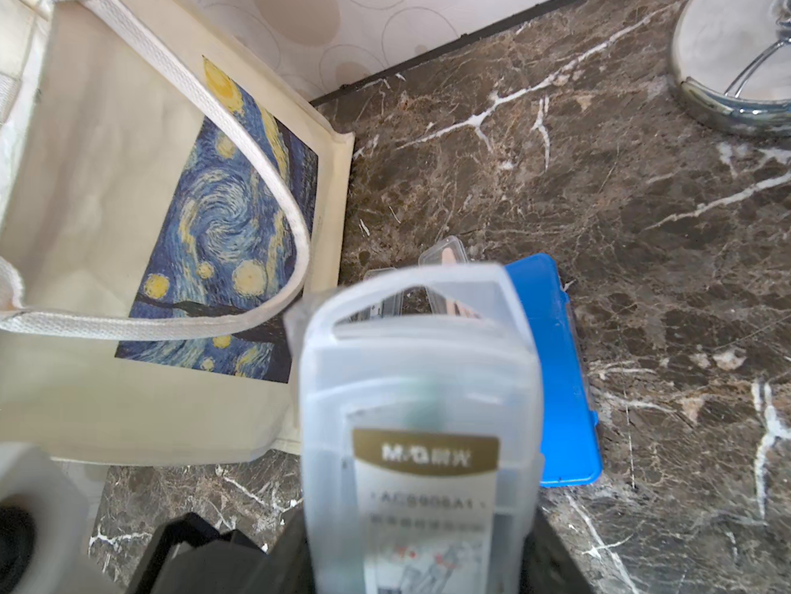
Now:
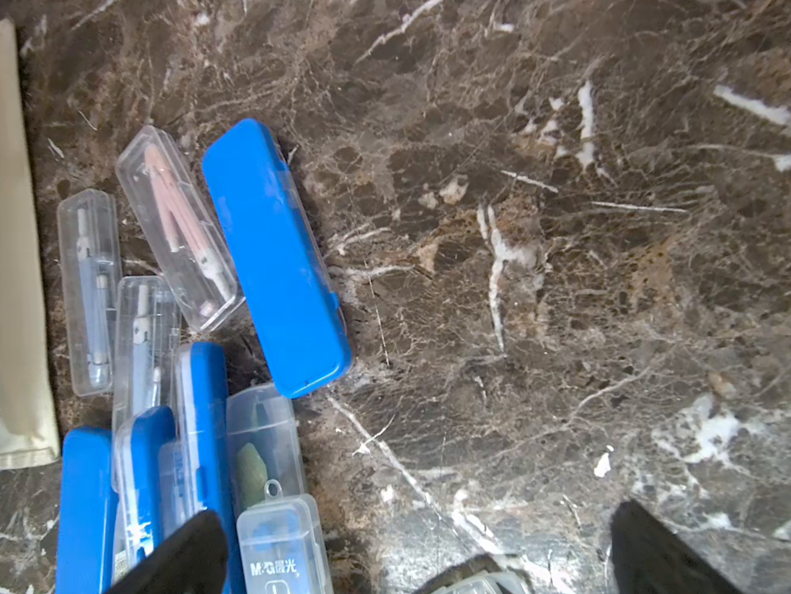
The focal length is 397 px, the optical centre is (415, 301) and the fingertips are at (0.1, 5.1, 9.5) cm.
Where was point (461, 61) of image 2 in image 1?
[753, 253]
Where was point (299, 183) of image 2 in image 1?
[572, 311]
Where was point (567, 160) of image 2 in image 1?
out of view
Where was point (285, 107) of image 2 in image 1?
[569, 248]
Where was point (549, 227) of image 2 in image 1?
out of view
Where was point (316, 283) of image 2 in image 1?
[584, 401]
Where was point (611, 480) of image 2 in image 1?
out of view
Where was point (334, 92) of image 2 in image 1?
[619, 247]
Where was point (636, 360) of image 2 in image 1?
out of view
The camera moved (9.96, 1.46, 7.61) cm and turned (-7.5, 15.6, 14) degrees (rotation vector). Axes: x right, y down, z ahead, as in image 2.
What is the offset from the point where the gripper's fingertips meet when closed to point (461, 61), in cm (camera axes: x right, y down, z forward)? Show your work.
In image 1: (753, 253)
Lens distortion: small
With the camera's turn undone = (753, 253) rotated by (7.5, -15.6, -14) degrees = (583, 153)
Shift in x = 583 - 461 = 122 px
Pixels from centre = 583 - 415 = 168 px
Depth = (focal length * move right - pixels from centre * move ahead) / shift = (397 * 9.96 - 168 * 7.61) / 122 = (3954.12 - 1278.48) / 122 = 2675.64 / 122 = 21.9 cm
Right of the camera ≈ 2.5 cm
Down from the camera ≈ -12.3 cm
From the fingertips = (right, down, depth) - fingertips = (2.5, -12.3, 21.9) - (0.1, 5.1, 9.5) = (2.4, -17.4, 12.4) cm
Between the fingers? no
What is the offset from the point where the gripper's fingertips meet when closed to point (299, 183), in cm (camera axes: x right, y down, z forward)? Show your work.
In image 1: (572, 311)
Lens distortion: small
With the camera's turn undone = (572, 311) rotated by (7.5, -15.6, -14) degrees = (450, 237)
Shift in x = 450 - 299 = 151 px
Pixels from centre = 450 - 415 = 35 px
Depth = (focal length * move right - pixels from centre * move ahead) / shift = (397 * 9.96 - 35 * 7.61) / 151 = (3954.12 - 266.35) / 151 = 3687.77 / 151 = 24.4 cm
Right of the camera ≈ -7.2 cm
Down from the camera ≈ -6.7 cm
From the fingertips = (right, down, depth) - fingertips = (-7.2, -6.7, 24.4) - (0.1, 5.1, 9.5) = (-7.3, -11.8, 14.9) cm
Between the fingers? no
